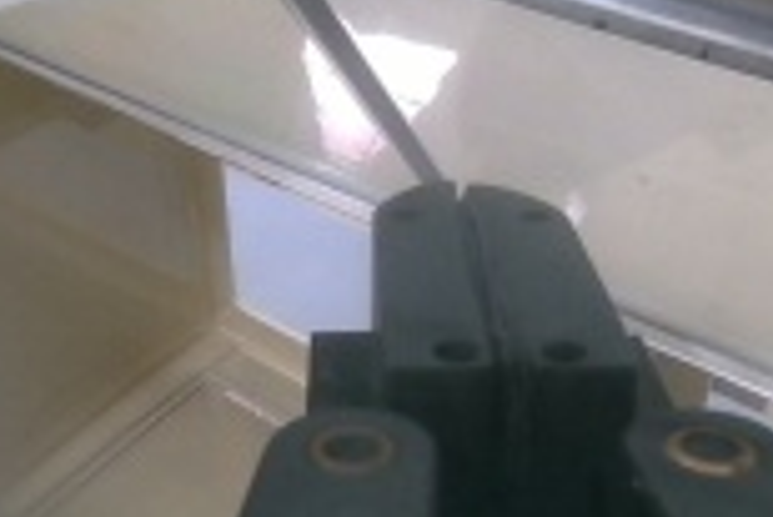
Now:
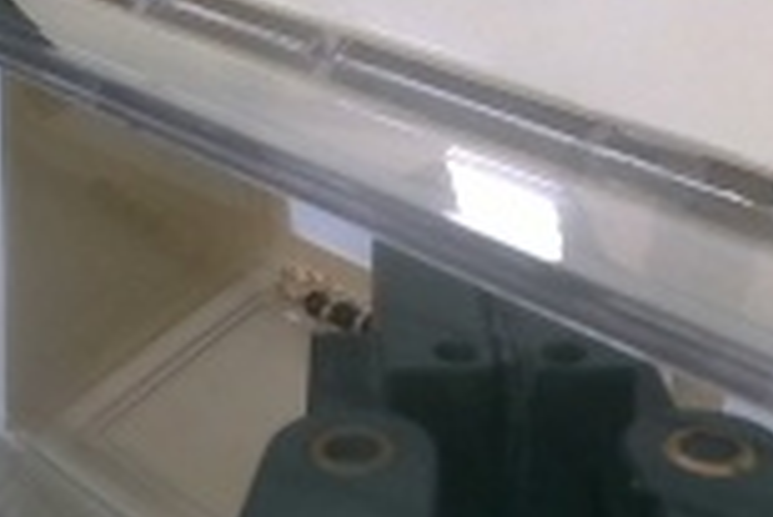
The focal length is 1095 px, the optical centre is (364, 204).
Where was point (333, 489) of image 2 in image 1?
on the gripper
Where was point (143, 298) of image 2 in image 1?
[81, 373]
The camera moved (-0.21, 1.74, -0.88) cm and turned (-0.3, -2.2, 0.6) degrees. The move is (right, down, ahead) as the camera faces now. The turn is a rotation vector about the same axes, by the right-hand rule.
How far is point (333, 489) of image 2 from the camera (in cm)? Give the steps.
Same point in image 1: it moves with the camera, so can't triangulate
Estimated depth ~ 6.7 cm
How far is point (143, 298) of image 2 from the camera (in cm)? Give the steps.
Same point in image 1: (81, 373)
Lens distortion: small
Corrected for the turn = (81, 373) rotated by (0.3, 2.2, -0.6) degrees = (127, 368)
Disparity in y = 368 - 298 = 70 px
Pixels from centre = 368 - 204 = 164 px
Depth = (focal length * move down - pixels from centre * move ahead) / disparity = (1095 * 1.74 - 164 * (-0.88)) / 70 = (1905.3 - (-144.32)) / 70 = 2049.62 / 70 = 29.3 cm
